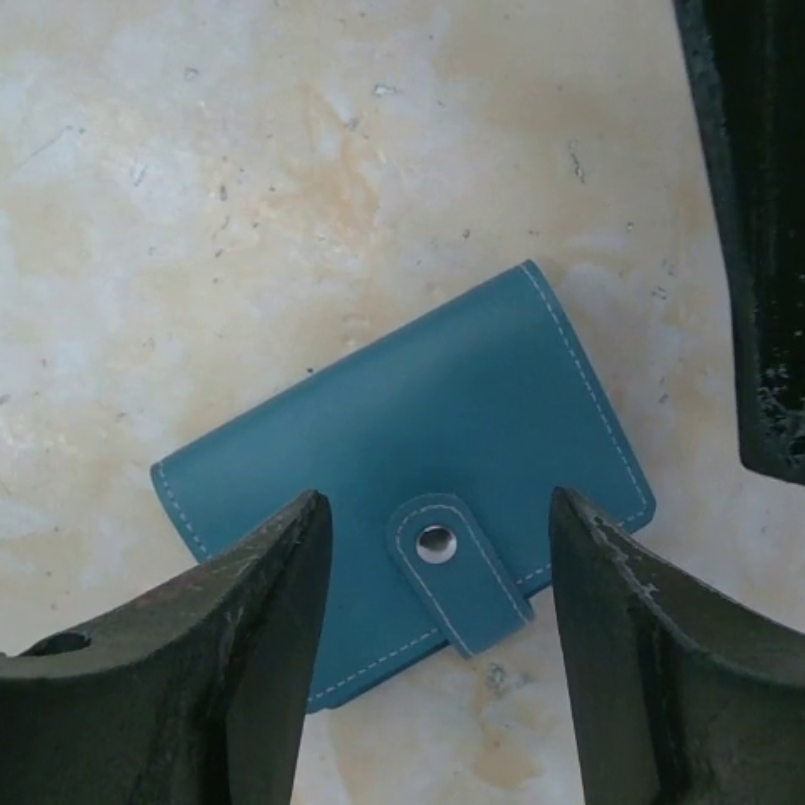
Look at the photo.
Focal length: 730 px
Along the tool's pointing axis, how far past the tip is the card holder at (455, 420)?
Roughly 28 mm ahead of the tips.
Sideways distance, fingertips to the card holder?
My estimate is 3 mm to the right.
